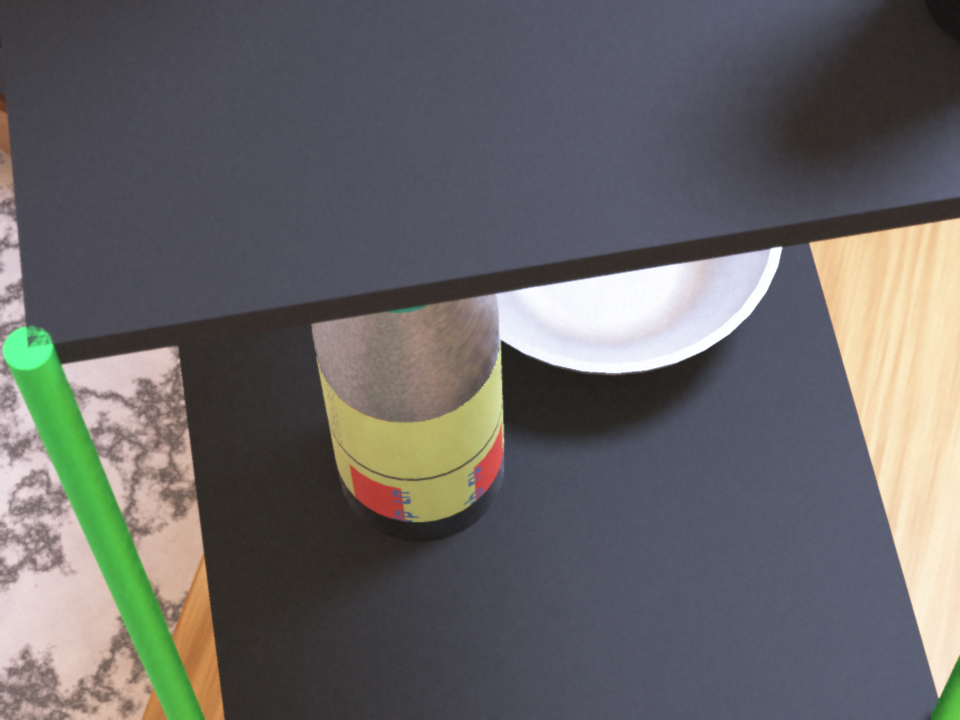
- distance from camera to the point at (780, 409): 69 centimetres
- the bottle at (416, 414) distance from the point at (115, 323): 23 centimetres
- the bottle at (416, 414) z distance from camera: 60 centimetres
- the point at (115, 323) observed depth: 37 centimetres
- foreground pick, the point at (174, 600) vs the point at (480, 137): the point at (480, 137)
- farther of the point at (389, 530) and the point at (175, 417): the point at (175, 417)
